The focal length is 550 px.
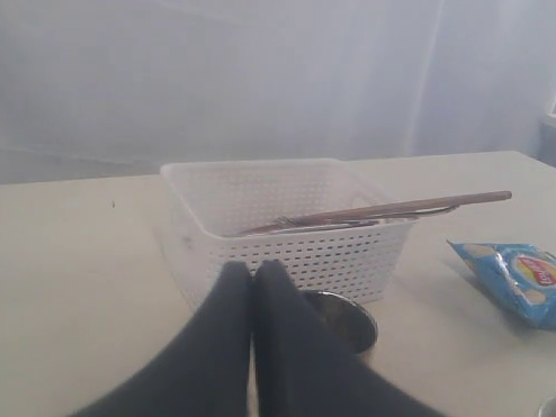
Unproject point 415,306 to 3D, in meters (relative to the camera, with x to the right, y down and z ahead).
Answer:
(0.135, 0.095, 0.562)

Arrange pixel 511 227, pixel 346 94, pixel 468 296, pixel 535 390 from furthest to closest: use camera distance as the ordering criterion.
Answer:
1. pixel 346 94
2. pixel 511 227
3. pixel 468 296
4. pixel 535 390

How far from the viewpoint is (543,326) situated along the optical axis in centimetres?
55.3

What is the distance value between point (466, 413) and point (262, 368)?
0.395m

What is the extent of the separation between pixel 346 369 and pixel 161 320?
41.7 cm

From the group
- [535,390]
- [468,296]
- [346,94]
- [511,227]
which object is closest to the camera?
[535,390]

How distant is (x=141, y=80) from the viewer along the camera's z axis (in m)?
0.828

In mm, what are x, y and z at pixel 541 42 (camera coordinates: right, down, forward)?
(581, -368, 1230)

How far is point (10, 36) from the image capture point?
28.13 inches

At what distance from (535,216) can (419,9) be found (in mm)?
436

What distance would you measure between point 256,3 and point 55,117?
13.91 inches

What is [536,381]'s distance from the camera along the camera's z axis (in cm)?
49.0

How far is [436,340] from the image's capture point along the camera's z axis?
1.699 feet

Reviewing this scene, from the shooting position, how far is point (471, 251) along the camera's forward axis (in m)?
0.633

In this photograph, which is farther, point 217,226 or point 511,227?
point 511,227

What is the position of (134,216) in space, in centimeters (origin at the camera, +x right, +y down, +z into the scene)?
(-16.3, 0.9, 62.8)

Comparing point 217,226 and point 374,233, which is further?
point 217,226

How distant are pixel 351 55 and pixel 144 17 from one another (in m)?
0.389

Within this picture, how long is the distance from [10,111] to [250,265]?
498mm

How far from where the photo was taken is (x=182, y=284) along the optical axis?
0.513m

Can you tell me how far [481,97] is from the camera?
4.002 ft

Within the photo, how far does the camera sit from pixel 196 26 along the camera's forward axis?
829 mm

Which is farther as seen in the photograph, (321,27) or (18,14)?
(321,27)
